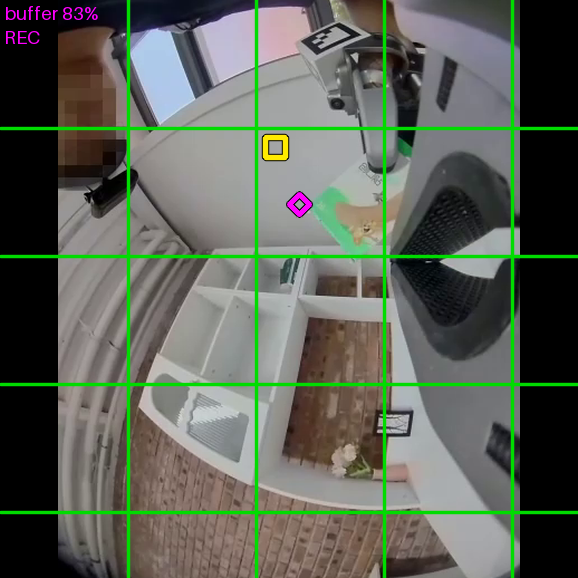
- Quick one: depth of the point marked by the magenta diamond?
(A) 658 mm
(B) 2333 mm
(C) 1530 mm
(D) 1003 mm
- D
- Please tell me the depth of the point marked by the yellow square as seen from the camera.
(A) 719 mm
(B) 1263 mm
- A
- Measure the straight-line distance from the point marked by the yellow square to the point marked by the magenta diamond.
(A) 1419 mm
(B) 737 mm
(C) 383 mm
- C
